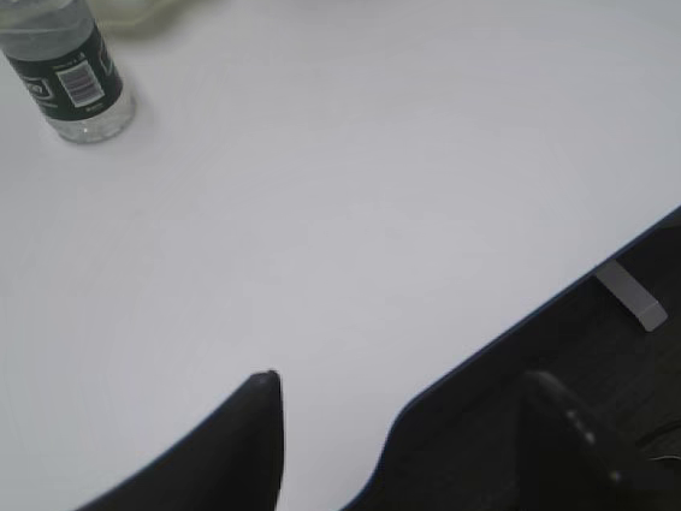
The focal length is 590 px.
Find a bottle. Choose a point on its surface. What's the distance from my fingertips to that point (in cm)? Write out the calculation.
Where the fingertips would meet: at (396, 414), depth ~ 12.0 cm
Bottle: at (52, 43), depth ~ 34.6 cm
Forward = object depth - fingertip depth = 34.6 - 12.0 = 22.6 cm
Right of the fingertips ~ -19.6 cm
Down from the fingertips ~ -15.6 cm
Straight-line distance = sqrt(forward**2 + right**2 + down**2) = sqrt(22.6**2 + (-19.6)**2 + (-15.6)**2) = 33.7 cm
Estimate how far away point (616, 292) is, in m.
1.141
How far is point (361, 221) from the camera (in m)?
0.398
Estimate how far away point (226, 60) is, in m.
0.473
